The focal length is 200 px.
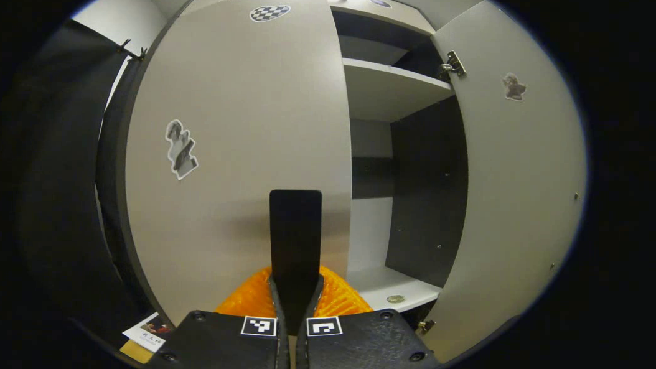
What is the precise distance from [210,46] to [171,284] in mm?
328

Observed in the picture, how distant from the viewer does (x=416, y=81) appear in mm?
227

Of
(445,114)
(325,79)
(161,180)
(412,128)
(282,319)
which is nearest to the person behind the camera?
(282,319)

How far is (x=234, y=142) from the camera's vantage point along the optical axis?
0.165 meters

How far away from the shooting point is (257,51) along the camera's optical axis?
6.50 inches

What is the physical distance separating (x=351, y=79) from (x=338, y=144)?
0.139 m

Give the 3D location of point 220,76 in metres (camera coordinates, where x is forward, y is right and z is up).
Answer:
(0.157, -0.109, 0.129)

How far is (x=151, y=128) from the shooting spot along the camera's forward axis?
5.50 inches

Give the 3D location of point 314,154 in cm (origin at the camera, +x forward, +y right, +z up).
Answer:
(18.3, -1.2, 3.2)

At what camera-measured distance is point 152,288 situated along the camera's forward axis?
141mm

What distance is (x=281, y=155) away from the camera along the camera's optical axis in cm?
17.6

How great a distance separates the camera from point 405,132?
16.85 inches

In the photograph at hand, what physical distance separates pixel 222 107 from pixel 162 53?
15.5 cm

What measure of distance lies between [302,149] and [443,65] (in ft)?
0.931

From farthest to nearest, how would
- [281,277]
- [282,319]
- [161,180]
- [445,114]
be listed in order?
[445,114]
[161,180]
[281,277]
[282,319]

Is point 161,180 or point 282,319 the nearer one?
point 282,319

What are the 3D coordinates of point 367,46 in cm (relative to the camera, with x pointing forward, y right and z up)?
(30.8, 9.5, 31.5)

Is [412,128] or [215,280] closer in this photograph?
[215,280]

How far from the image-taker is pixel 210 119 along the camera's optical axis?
158 millimetres

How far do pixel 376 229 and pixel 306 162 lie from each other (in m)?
0.370

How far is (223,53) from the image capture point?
0.155 m

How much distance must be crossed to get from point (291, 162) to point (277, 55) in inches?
5.50

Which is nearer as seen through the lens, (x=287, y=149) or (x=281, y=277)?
(x=281, y=277)
